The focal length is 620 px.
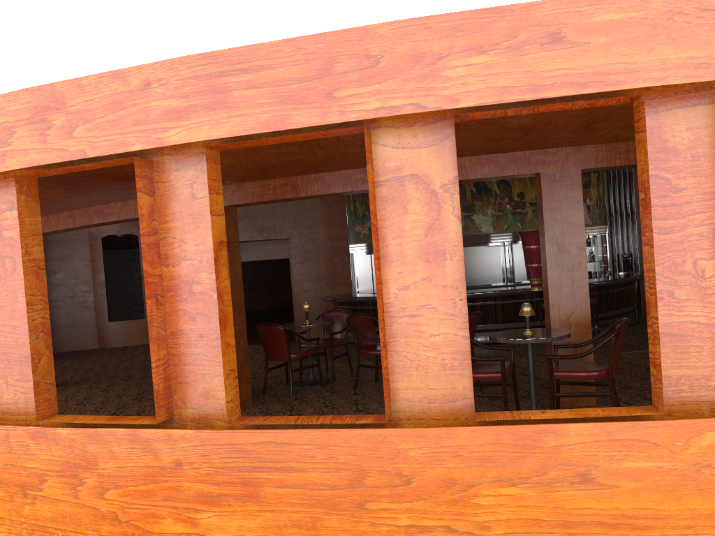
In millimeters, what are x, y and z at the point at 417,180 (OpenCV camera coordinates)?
(297, -479, 3084)

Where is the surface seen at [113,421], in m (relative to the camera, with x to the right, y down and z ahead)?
(-1.37, 0.81, 3.47)

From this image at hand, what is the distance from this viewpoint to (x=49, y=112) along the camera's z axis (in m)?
3.38

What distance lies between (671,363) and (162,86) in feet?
9.34

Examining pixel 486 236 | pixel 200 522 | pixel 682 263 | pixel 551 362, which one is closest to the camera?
pixel 682 263

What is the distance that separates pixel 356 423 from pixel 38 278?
209 centimetres

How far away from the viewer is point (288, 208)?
1439 cm

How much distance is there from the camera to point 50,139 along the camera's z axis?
11.1 feet

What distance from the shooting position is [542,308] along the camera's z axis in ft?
37.6

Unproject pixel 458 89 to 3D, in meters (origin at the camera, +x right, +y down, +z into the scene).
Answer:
(0.46, -0.85, 2.82)

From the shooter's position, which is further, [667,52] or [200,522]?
[200,522]

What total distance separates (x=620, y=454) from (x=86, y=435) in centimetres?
274

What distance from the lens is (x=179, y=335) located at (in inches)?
136

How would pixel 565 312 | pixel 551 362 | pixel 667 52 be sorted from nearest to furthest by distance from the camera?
pixel 667 52, pixel 551 362, pixel 565 312

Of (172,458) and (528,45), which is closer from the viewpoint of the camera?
(528,45)

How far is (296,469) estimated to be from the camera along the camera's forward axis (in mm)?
3060

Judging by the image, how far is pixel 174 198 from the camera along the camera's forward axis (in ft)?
11.2

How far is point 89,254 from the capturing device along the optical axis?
42.1 ft

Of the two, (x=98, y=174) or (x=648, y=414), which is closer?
(x=648, y=414)

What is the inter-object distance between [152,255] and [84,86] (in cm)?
96

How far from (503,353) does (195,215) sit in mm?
8379

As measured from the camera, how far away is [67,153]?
336 centimetres

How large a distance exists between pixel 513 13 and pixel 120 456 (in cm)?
298
